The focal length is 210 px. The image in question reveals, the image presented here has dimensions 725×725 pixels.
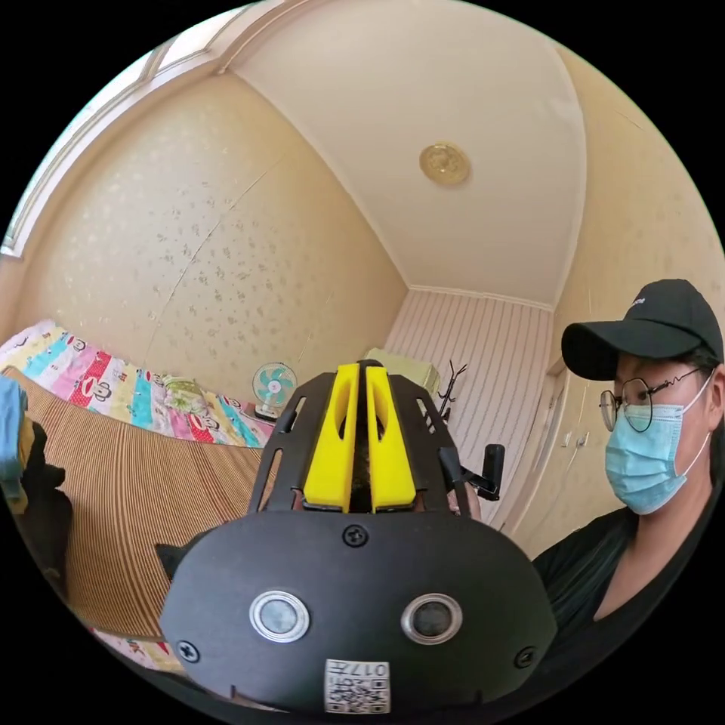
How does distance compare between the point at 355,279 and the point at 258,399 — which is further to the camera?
the point at 355,279

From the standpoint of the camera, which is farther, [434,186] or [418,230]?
[418,230]

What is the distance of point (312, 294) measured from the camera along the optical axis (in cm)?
203.7

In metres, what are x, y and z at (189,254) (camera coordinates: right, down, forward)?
(-1.329, -0.861, 1.134)

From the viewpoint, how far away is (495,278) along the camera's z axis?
219.1 centimetres

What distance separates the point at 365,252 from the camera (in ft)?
7.68

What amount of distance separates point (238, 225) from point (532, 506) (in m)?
3.04

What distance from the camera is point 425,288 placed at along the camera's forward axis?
300.6cm

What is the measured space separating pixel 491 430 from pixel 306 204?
305.4cm

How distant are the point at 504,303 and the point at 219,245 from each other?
3.18 m

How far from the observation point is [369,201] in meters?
1.92

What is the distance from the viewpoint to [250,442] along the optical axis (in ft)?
3.85

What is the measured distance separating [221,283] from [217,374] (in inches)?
29.93

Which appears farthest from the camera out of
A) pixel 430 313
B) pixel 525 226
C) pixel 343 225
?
pixel 430 313

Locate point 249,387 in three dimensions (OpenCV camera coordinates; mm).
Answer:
(-1087, 168, 1816)

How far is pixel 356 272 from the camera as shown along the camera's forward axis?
7.696 ft

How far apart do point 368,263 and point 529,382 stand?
2.38m

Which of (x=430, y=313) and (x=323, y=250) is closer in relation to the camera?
(x=323, y=250)

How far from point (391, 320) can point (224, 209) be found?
8.069 ft

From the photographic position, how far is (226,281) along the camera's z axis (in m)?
1.42

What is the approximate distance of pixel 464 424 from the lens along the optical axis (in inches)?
88.78

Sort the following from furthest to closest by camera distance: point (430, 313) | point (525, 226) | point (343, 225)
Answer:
point (430, 313) > point (343, 225) > point (525, 226)

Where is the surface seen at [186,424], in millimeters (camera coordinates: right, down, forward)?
(-1008, 314, 922)
